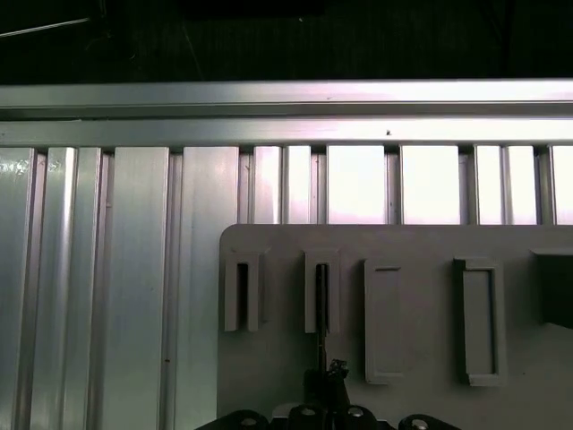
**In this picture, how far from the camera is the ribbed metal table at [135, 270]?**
18.5 centimeters from the camera.

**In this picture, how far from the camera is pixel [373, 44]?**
105.4 centimeters from the camera.

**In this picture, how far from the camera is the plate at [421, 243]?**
17.7 centimeters from the camera.

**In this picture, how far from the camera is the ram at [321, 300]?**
16.0 centimeters from the camera.

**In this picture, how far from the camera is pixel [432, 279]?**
17.6 centimeters from the camera.

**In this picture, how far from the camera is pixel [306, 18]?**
106.8 centimeters from the camera.

